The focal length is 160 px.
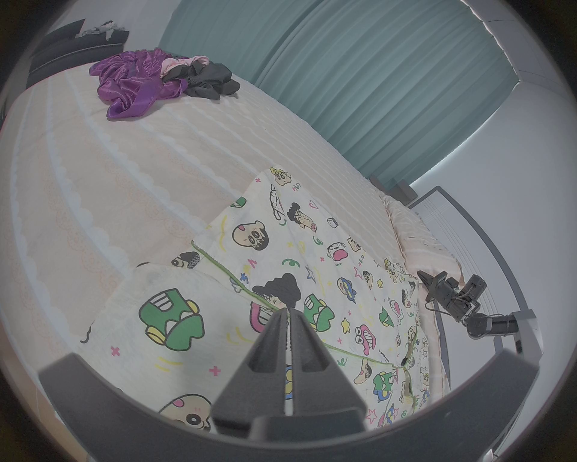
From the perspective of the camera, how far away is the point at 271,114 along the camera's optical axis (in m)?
0.58

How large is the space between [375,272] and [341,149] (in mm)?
1343

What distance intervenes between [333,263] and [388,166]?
5.147ft

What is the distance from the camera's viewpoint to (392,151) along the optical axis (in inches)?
47.30

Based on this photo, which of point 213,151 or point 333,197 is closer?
point 213,151

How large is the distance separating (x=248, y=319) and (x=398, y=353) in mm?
322

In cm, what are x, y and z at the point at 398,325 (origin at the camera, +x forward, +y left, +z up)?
(26.1, -23.9, -20.5)

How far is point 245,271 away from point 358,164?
62.12 inches

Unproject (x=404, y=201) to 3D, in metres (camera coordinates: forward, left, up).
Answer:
(1.213, -1.076, 0.272)

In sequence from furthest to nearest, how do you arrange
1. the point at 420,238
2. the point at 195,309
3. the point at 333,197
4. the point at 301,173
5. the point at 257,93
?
the point at 257,93 > the point at 420,238 > the point at 333,197 > the point at 301,173 > the point at 195,309

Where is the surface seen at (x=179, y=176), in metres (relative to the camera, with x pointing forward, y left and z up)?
(0.165, 0.135, 0.068)

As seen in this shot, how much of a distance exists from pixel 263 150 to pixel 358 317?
0.38 meters

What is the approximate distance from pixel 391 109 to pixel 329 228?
1471 millimetres

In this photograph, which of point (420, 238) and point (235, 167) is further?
point (420, 238)

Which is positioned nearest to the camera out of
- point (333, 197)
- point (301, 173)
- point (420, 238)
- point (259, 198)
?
point (259, 198)

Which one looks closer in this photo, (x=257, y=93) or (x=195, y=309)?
(x=195, y=309)

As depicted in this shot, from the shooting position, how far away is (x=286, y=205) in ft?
0.85

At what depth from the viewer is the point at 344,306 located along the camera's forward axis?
0.681ft

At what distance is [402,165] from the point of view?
4.136 feet

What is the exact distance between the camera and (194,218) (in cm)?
15.2

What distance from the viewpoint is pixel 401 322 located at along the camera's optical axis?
10.89 inches

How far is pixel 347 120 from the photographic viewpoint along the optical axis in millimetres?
1130

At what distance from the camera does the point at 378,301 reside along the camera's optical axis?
26.6 cm
